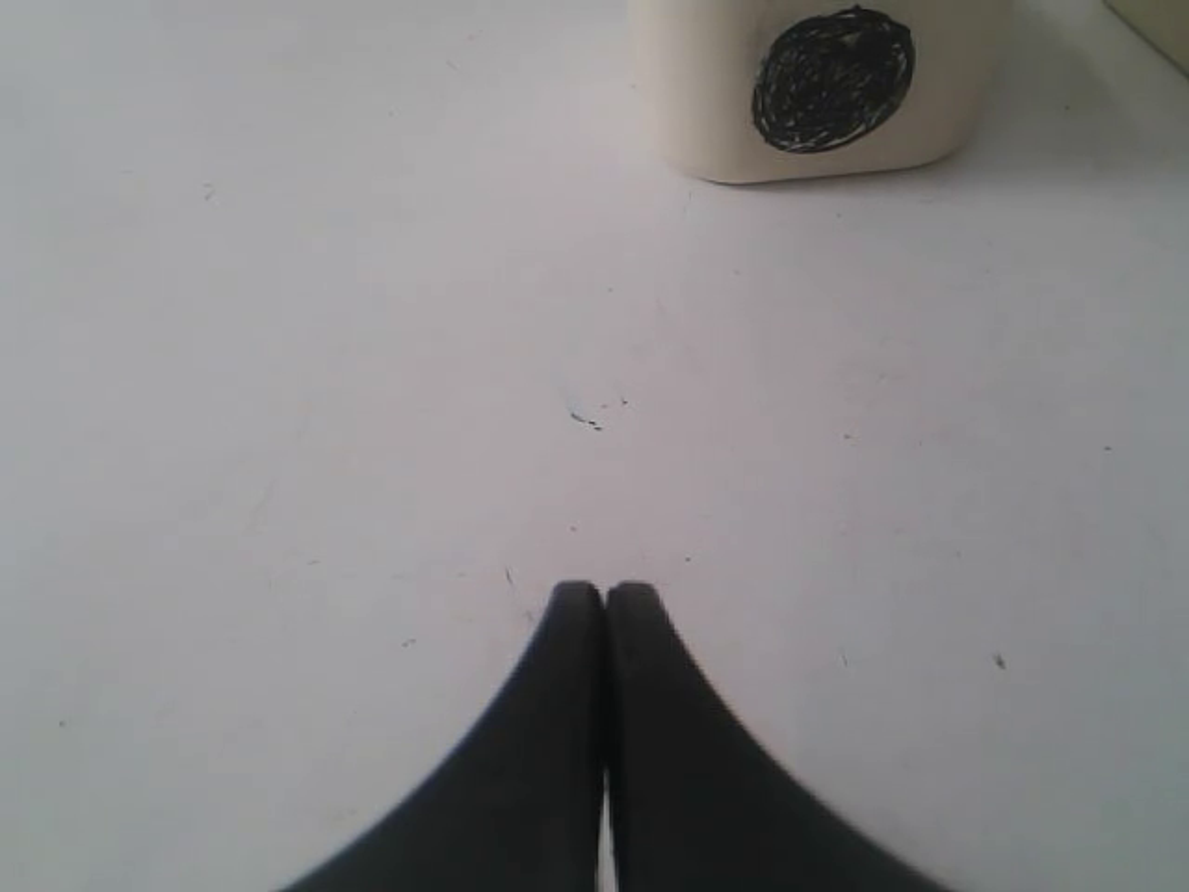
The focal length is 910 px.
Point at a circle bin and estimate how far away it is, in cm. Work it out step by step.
Pixel: (818, 93)
Edges: (643, 91), (983, 91)
Size in pixels = 983 - 643 = 340 px
Real size ~ 14.6 cm
Distance = focal length * real size / size in pixels = 910 * 14.6 / 340 = 39.1 cm
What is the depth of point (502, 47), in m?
0.552
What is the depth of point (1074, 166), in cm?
42.2
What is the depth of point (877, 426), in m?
0.311
